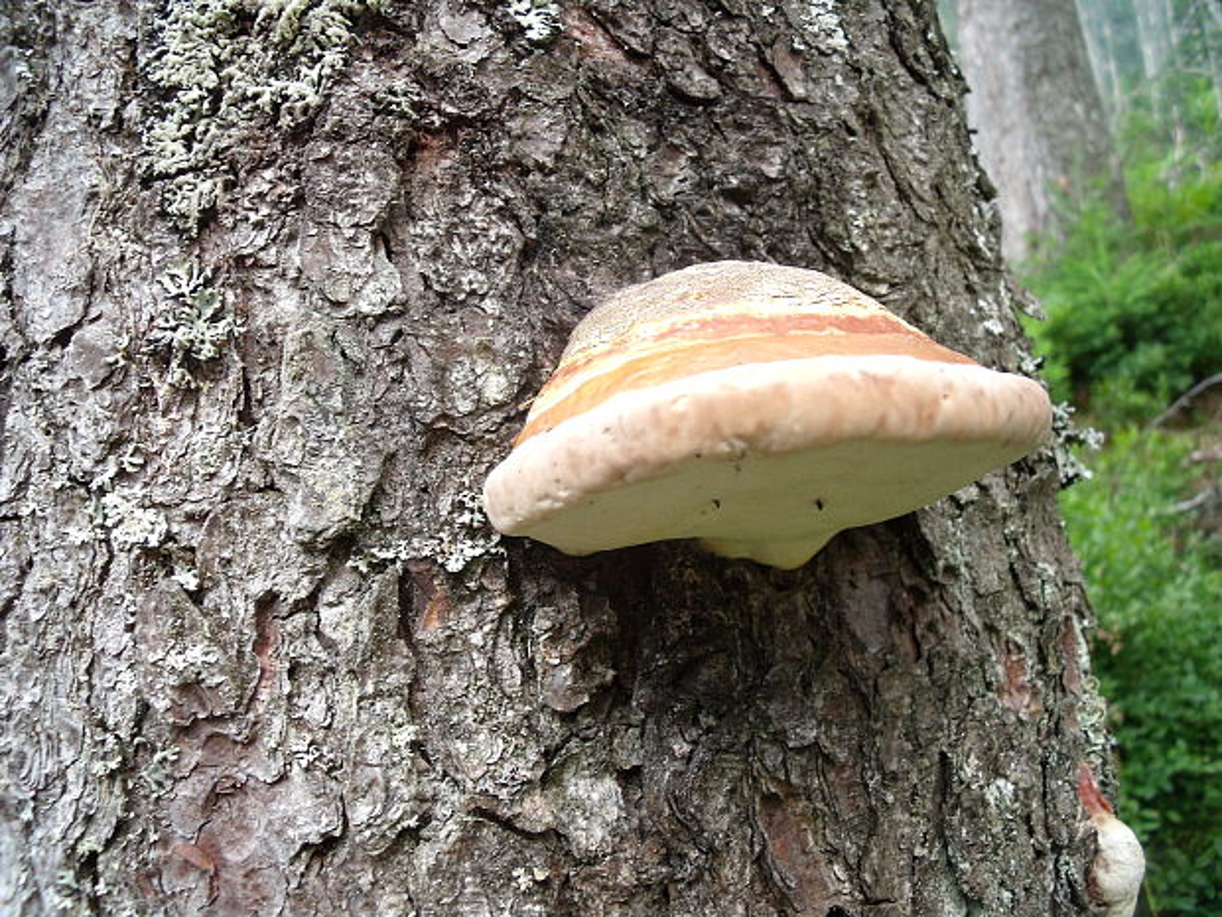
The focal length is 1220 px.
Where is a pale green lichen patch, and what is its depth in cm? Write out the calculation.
Location: (192, 322)
Edges: (188, 387), (196, 267)
Apparent size = √((196 - 188)² + (387 - 267)²) = 120 px
True size ≈ 4.3 cm
Depth = focal length · true size / apparent size = 1220 · 4.3 / 120 = 43.7 cm
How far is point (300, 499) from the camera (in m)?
0.423
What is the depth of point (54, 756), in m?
0.418
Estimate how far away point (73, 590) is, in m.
0.427
